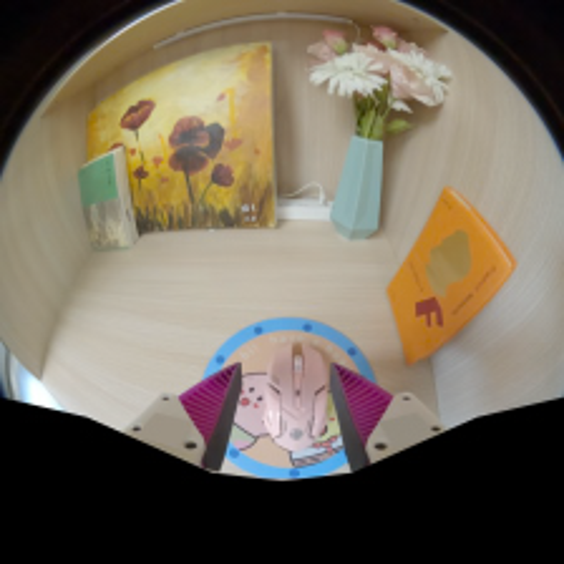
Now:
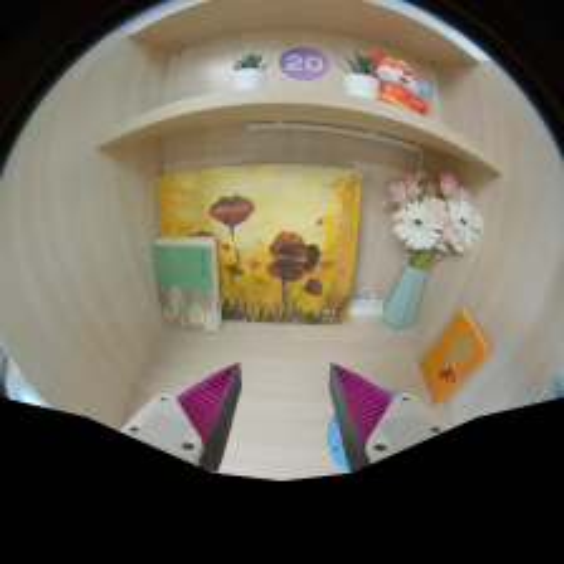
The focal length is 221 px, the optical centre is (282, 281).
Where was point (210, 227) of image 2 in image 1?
[120, 138]
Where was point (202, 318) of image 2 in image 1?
[115, 232]
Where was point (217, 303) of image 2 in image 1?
[128, 213]
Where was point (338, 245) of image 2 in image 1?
[246, 118]
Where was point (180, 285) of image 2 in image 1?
[95, 202]
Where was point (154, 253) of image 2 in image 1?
[80, 178]
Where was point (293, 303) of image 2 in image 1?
[201, 200]
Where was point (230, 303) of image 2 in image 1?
[142, 212]
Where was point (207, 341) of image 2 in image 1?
[119, 257]
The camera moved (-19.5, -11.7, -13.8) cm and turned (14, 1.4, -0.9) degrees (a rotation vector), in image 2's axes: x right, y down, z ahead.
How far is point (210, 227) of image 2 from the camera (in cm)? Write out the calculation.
Match in image 1: (120, 138)
Lens distortion: too large to triangulate
Depth ~ 49.5 cm
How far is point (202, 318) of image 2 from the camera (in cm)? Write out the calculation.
Match in image 1: (115, 232)
Lens distortion: too large to triangulate
Depth ~ 54.0 cm
